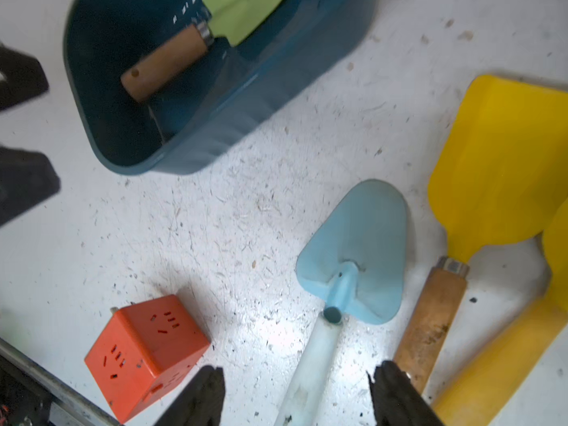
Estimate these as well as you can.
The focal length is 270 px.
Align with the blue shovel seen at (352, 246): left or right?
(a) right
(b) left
a
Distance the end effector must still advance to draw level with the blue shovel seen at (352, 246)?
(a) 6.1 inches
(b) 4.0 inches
b
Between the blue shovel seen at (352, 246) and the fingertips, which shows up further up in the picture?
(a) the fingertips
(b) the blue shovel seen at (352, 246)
b
